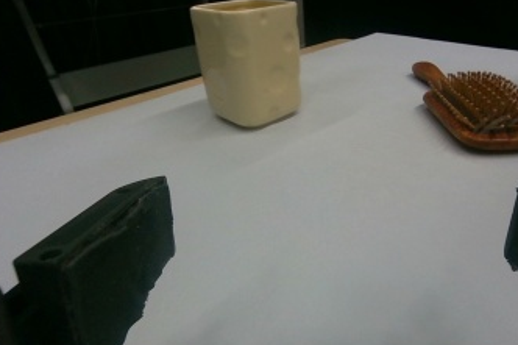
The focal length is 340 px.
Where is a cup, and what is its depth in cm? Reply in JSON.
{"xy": [245, 27], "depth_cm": 29.0}
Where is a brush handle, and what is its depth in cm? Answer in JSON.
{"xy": [428, 72], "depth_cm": 43.1}
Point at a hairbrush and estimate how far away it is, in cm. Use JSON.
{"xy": [490, 113], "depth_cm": 29.3}
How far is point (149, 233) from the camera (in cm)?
8.0
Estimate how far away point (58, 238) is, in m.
0.062
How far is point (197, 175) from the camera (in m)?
0.281
